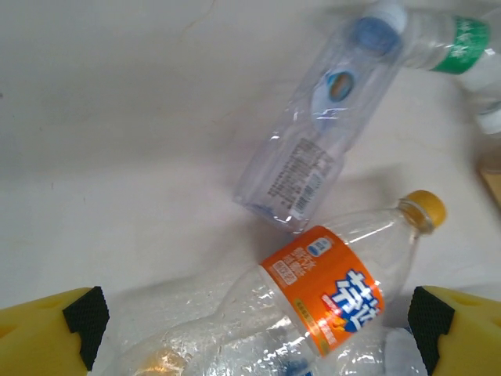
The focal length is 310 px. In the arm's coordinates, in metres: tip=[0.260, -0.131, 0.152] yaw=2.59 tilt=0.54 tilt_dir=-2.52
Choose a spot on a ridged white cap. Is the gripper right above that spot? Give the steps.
Ridged white cap: pixel (388, 11)
Spot straight below the gripper: (214, 243)
Gap right in the picture ≈ 0.120 m
Gap up in the picture ≈ 0.163 m
Picture right, in the arm's axes = (cos(yaw), sin(yaw)) = (cos(2.59), sin(2.59)) = (-0.852, 0.524)
Picture up, in the arm's axes = (-sin(yaw), cos(yaw)) = (-0.524, -0.852)
Move = gap right * picture right + gap up * picture up = 0.120 * (-0.852, 0.524) + 0.163 * (-0.524, -0.852) = (-0.188, -0.076) m
Target = tip + move = (0.260, -0.131) + (-0.188, -0.076) = (0.072, -0.207) m
Distance to move = sqrt((-0.188)^2 + (-0.076)^2) = 0.203 m
Lined up (within 0.02 m)? 0.203 >= 0.02, so no
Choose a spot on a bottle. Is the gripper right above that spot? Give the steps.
Bottle: pixel (296, 305)
Spot straight below the gripper: (214, 243)
Gap right in the picture ≈ 0.040 m
Gap up in the picture ≈ -0.028 m
Picture right, in the arm's axes = (cos(yaw), sin(yaw)) = (cos(2.59), sin(2.59)) = (-0.852, 0.524)
Picture up, in the arm's axes = (-sin(yaw), cos(yaw)) = (-0.524, -0.852)
Move = gap right * picture right + gap up * picture up = 0.040 * (-0.852, 0.524) + (-0.028) * (-0.524, -0.852) = (-0.019, 0.045) m
Target = tip + move = (0.260, -0.131) + (-0.019, 0.045) = (0.241, -0.086) m
Distance to move = sqrt((-0.019)^2 + 0.045^2) = 0.049 m
Lined up (within 0.02 m)? 0.049 >= 0.02, so no
